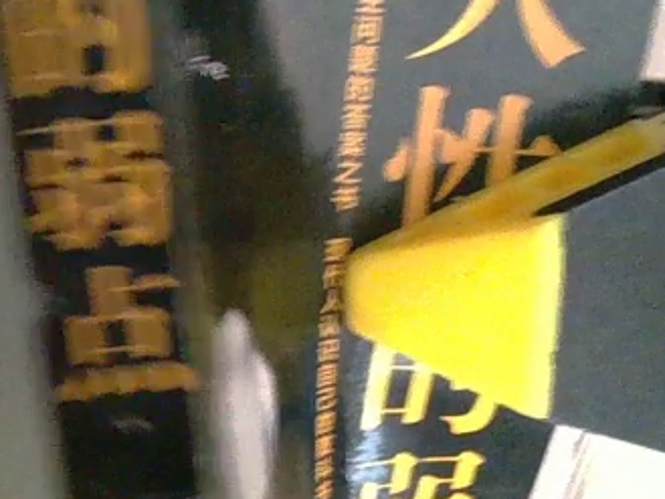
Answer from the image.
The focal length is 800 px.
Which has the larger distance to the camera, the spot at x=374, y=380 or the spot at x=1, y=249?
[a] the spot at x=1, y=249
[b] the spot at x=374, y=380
[b]
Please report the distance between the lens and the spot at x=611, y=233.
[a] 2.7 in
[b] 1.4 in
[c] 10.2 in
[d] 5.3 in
[d]
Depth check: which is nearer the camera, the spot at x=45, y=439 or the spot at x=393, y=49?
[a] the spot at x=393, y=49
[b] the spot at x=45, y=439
[b]
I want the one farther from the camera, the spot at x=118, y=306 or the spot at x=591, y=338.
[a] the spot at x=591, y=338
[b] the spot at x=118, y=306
[a]
